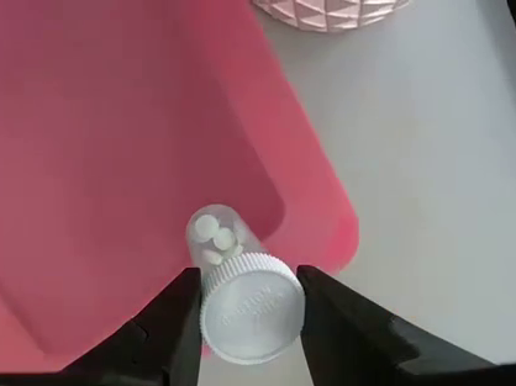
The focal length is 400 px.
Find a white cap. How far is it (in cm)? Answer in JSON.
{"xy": [254, 300], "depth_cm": 9.8}
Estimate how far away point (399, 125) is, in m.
0.25
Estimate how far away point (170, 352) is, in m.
0.06
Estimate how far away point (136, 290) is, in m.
0.24
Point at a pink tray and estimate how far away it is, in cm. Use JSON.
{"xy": [43, 122], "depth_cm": 21.9}
